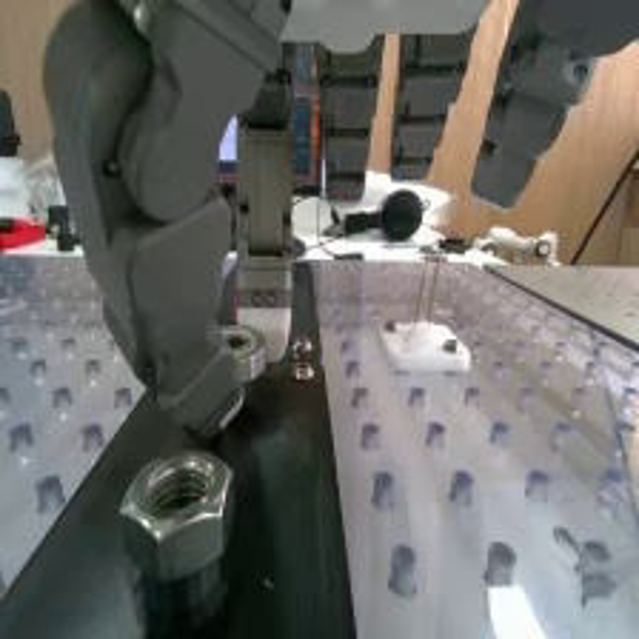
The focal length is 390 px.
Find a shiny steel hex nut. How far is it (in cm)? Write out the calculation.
Pixel: (175, 514)
Edges: (121, 517), (229, 517)
Span in the image = 229 - 121 = 108 px
True span: about 1.9 cm
Depth = focal length * true span / span in the image = 390 * 1.9 / 108 = 6.9 cm
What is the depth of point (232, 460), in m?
0.11
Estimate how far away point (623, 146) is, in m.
2.65
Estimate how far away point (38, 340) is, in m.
0.20
